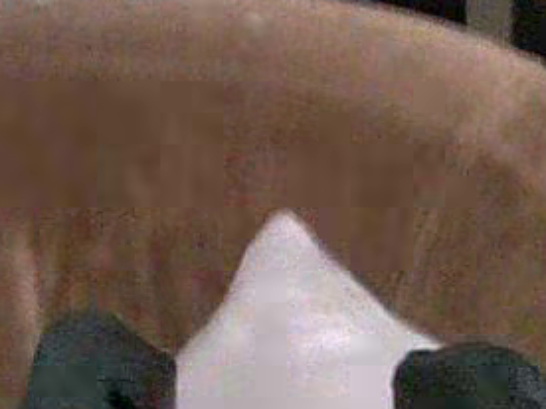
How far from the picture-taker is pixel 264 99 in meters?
0.40

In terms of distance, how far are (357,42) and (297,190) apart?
0.09 m

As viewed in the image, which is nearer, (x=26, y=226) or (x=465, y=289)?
(x=465, y=289)

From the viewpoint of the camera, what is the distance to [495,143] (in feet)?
1.19

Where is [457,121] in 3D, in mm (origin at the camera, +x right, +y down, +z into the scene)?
(83, -36, 374)

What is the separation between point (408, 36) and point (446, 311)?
0.15m

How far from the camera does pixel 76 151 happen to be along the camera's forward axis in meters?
0.42

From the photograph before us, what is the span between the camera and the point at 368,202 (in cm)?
36.9

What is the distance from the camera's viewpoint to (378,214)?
366 mm

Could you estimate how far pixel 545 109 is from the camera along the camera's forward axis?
1.219 feet

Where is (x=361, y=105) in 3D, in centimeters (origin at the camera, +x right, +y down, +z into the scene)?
(4.0, -4.5, 38.8)

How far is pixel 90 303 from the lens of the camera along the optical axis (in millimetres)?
420

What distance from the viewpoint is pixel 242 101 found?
1.328 feet

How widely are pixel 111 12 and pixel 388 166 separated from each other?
0.19 meters

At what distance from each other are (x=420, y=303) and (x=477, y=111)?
93mm

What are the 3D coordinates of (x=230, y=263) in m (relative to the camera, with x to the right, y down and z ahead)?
(-0.021, 0.030, 0.394)

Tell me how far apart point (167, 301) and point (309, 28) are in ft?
0.52

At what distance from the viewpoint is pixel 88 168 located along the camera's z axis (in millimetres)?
416

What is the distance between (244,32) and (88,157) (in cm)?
10.5

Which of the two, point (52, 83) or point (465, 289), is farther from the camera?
point (52, 83)
